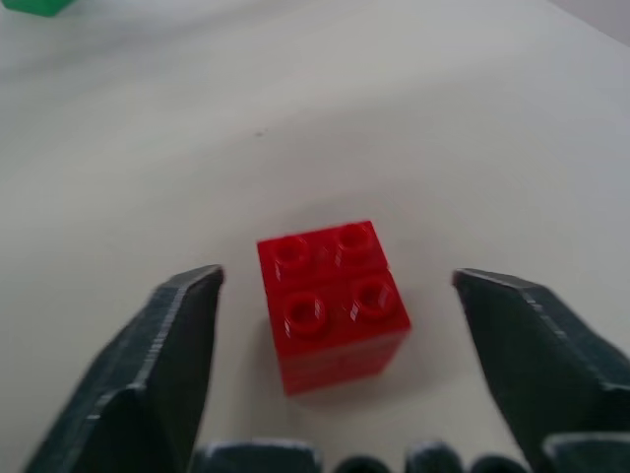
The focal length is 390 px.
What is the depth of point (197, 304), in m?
0.083
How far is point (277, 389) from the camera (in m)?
0.107
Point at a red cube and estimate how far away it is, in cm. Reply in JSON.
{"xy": [332, 302], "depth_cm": 9.7}
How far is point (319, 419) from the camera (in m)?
0.105
